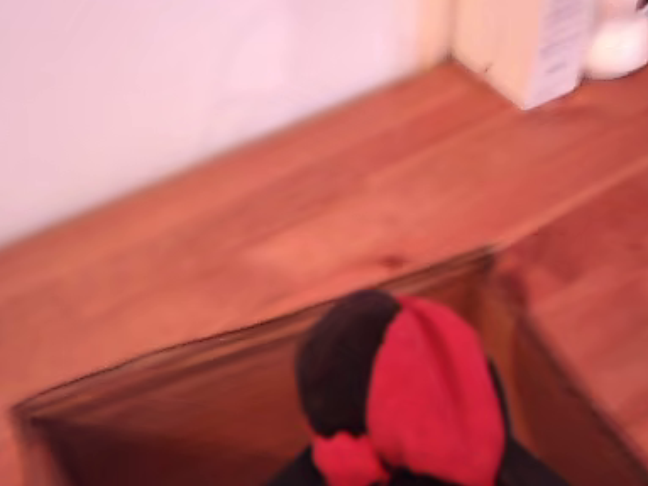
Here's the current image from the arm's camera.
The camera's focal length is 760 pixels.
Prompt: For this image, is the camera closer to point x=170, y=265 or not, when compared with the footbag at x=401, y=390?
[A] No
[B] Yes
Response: A

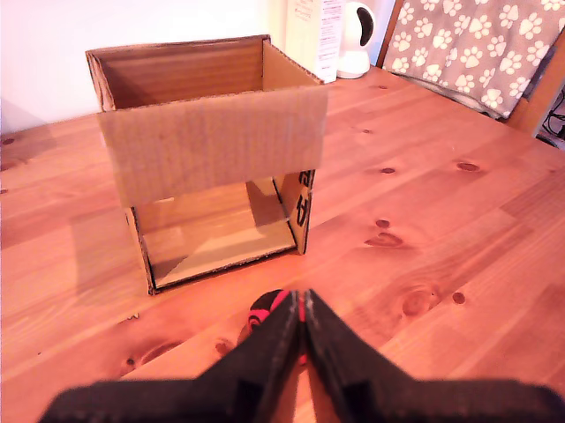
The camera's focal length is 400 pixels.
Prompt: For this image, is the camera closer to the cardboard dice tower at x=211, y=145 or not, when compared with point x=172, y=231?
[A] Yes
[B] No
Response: A

